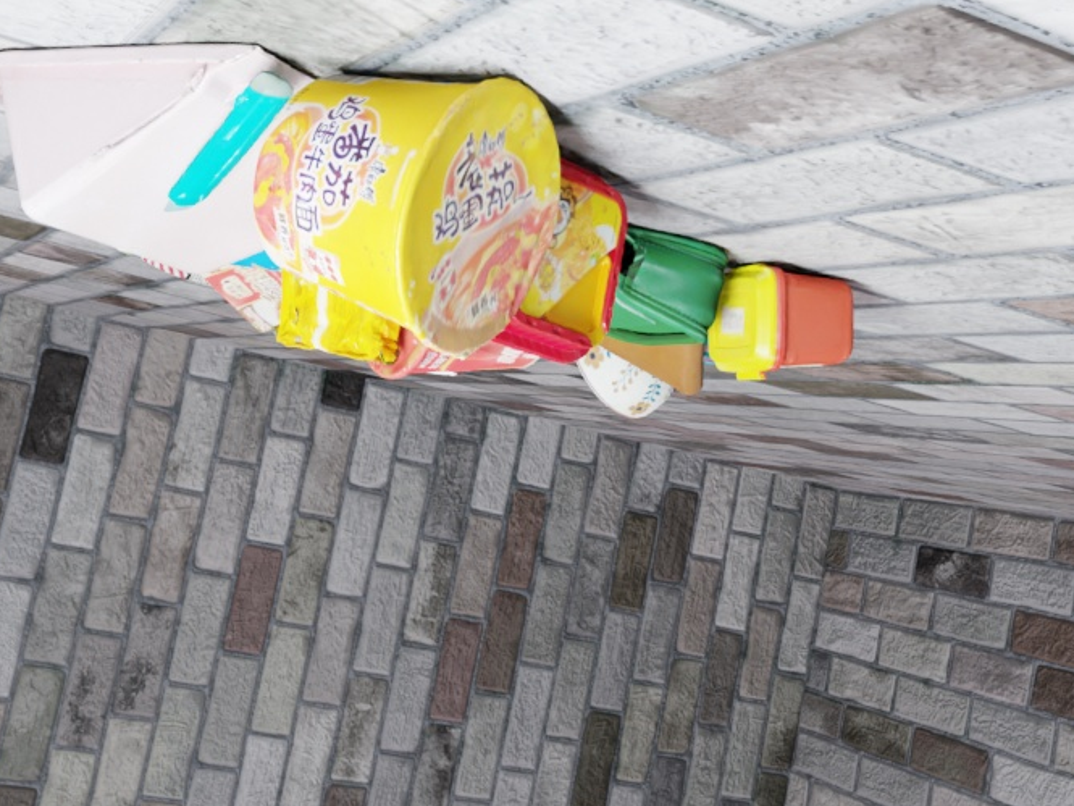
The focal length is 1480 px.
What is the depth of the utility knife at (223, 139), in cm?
82.0
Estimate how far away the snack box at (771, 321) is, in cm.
106.2
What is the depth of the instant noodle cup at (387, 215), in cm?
75.5
